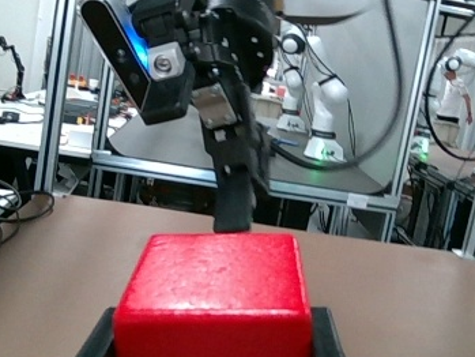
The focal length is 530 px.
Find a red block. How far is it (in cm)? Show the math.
Location: (213, 314)
Edge pixels: (116, 345), (310, 345)
Span in pixels = 310 - 116 = 194 px
Physical span ≈ 4.9 cm
Distance from the camera = focal length · physical span / span in pixels = 530 · 4.9 / 194 = 13.4 cm
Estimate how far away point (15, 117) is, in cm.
246.1
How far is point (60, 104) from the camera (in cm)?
135.0
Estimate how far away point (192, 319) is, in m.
0.130
